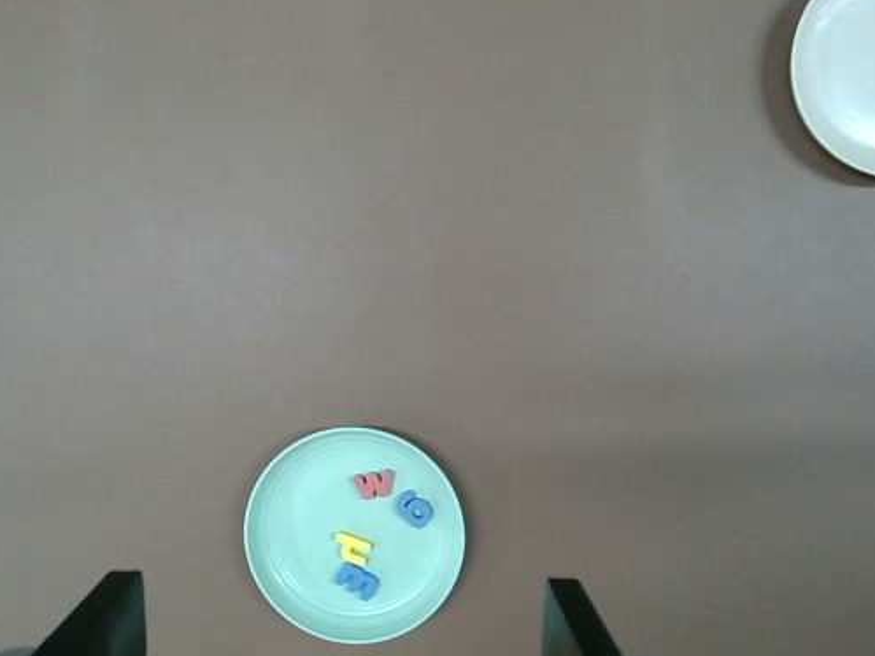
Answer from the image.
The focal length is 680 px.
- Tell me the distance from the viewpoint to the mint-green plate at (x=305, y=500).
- 637 millimeters
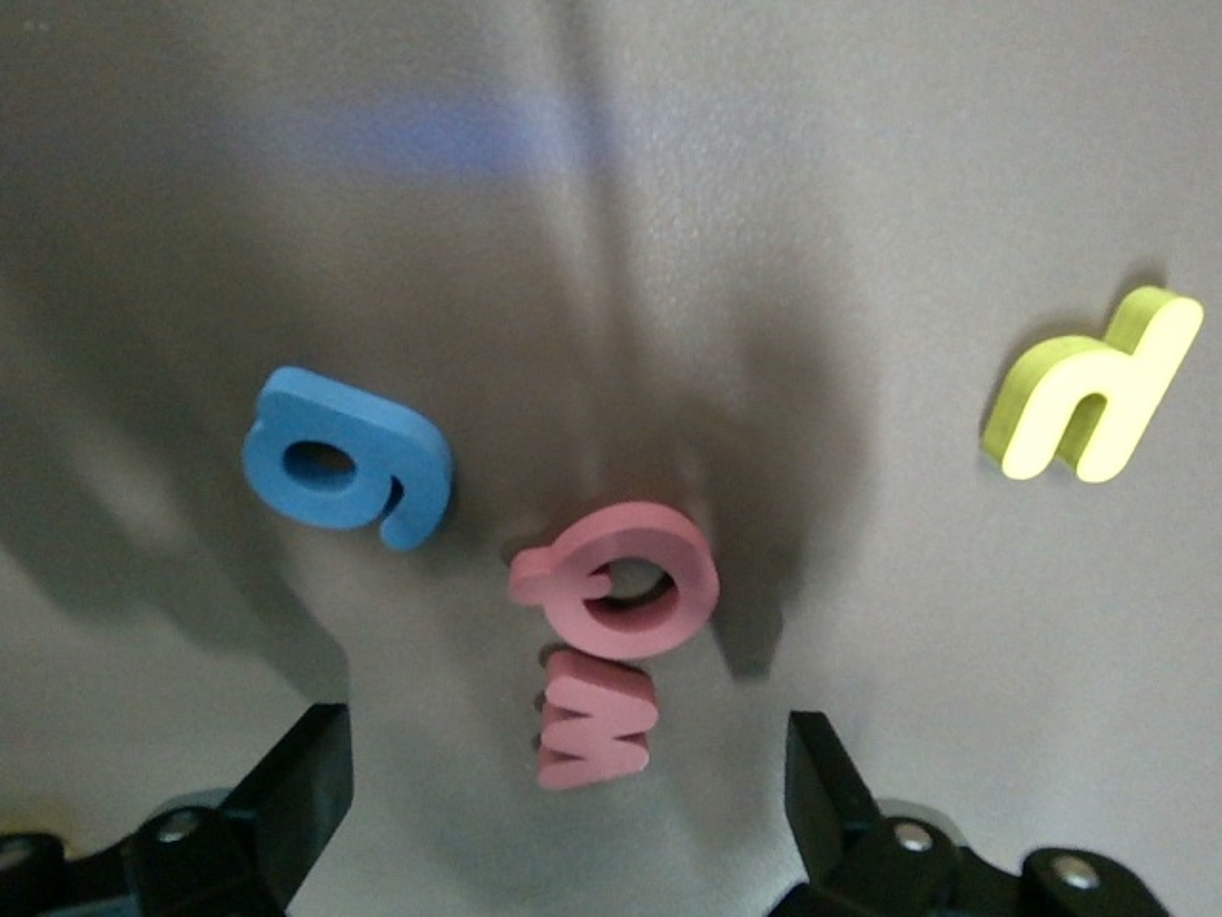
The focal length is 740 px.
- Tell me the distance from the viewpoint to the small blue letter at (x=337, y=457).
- 123 millimeters
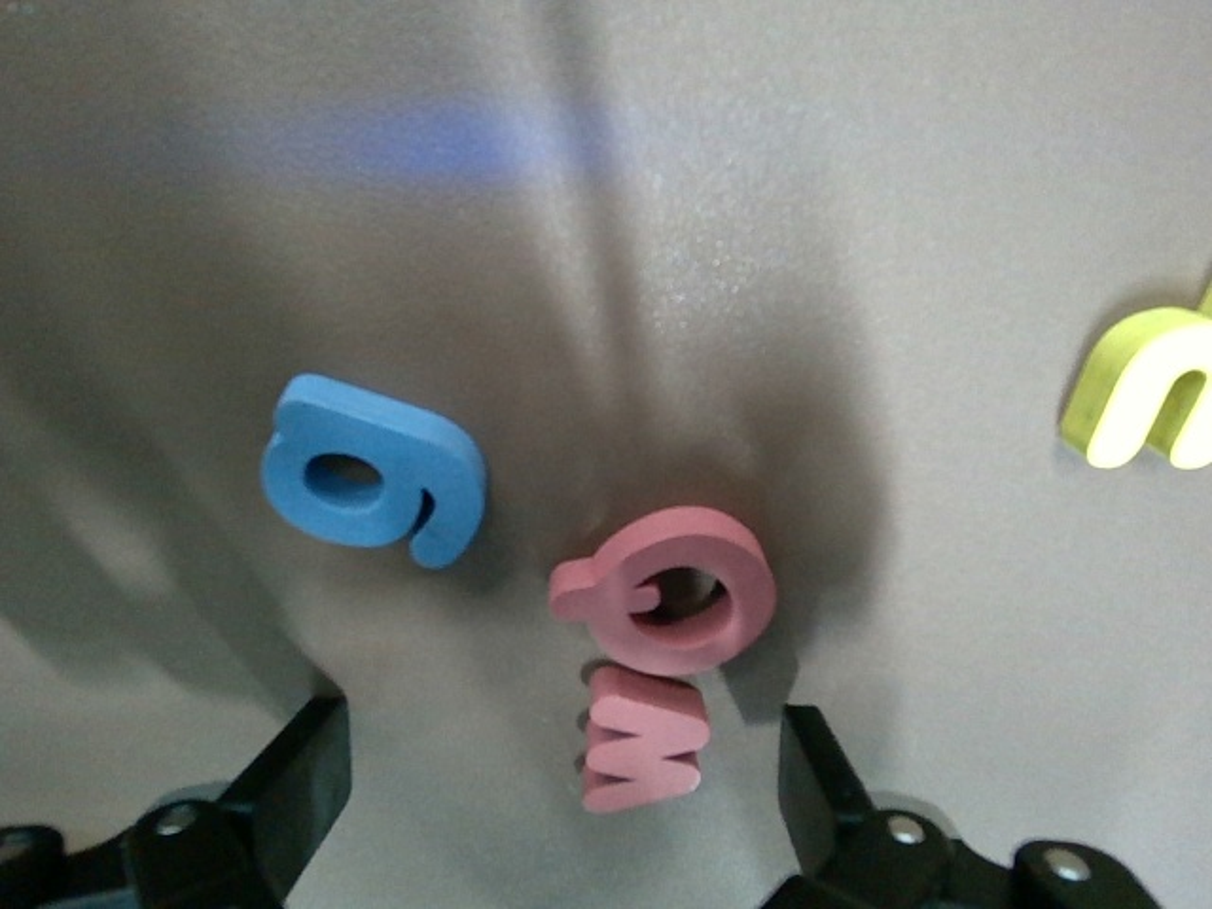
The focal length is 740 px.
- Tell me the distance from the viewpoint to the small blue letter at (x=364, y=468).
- 113 millimeters
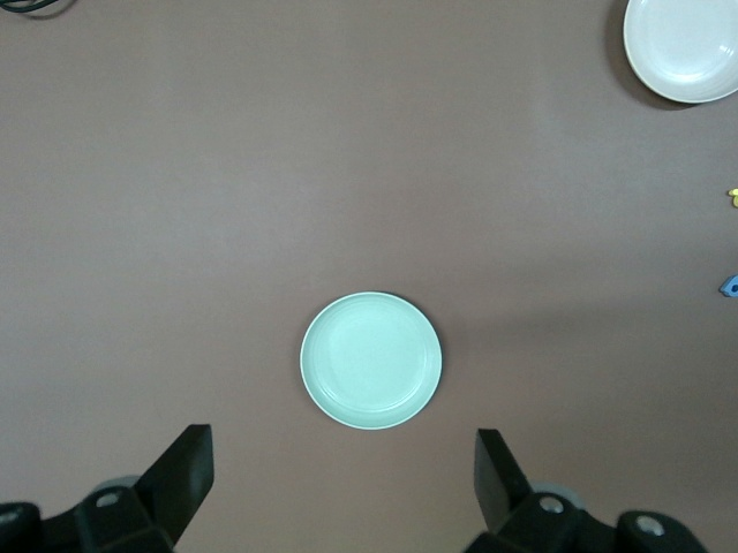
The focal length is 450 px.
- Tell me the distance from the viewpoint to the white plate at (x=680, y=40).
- 601 millimeters
